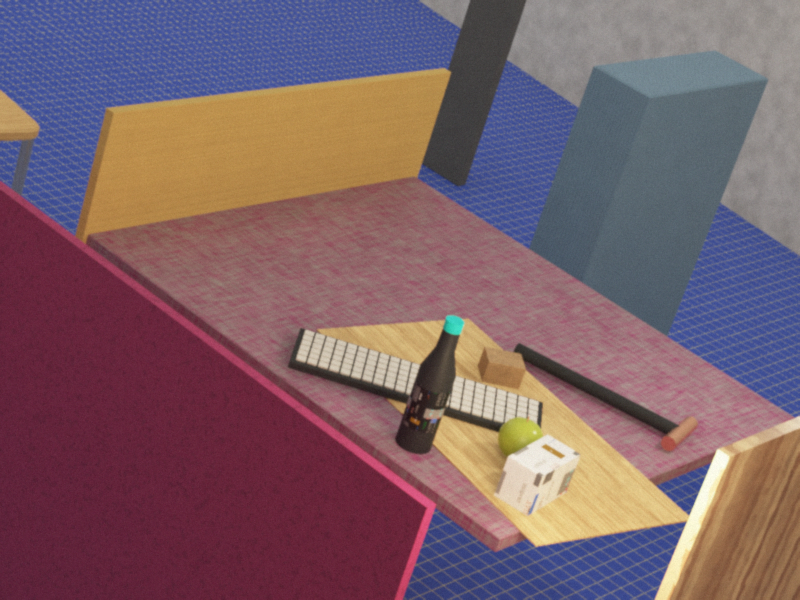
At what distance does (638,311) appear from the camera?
506.6cm

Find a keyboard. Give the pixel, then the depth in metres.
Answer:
[400,379], 3.402 metres

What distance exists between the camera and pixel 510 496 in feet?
10.40

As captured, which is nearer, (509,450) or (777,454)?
(777,454)

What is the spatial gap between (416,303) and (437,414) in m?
0.54

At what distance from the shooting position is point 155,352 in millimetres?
3151

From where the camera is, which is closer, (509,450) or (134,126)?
(509,450)

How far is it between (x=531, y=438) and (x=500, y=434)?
5.3 centimetres

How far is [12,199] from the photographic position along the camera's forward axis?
10.880 feet

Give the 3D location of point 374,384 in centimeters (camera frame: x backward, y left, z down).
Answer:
(-336.6, 4.2, 14.0)

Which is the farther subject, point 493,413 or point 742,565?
point 493,413

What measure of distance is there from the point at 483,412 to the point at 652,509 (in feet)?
1.06

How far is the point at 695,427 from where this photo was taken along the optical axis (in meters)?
3.56

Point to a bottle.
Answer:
[430,392]

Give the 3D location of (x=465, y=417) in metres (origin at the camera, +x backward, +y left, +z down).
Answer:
(-3.366, -0.108, 0.194)

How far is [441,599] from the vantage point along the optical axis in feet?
14.30

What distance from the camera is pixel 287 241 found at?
379.8 cm

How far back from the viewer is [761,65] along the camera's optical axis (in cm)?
682.2

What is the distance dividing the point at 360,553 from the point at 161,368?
0.46 metres
